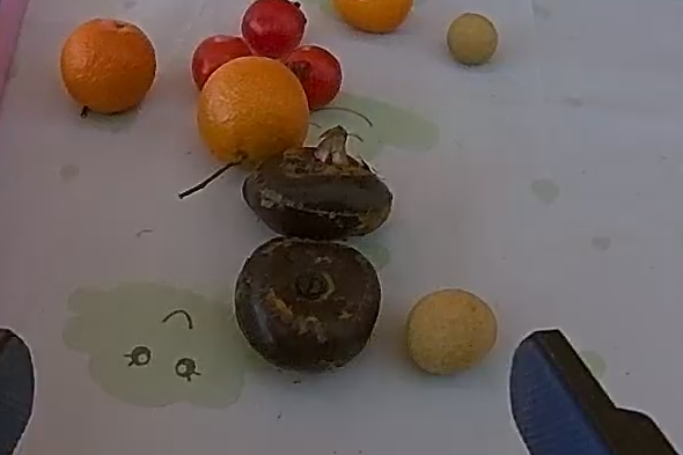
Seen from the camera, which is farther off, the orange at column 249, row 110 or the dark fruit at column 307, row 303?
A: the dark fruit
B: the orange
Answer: B
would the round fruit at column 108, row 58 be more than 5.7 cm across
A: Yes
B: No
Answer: B
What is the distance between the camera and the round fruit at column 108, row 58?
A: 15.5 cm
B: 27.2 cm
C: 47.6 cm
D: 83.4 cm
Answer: B
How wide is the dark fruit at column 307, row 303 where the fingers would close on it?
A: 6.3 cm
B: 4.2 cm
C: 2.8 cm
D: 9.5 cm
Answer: B
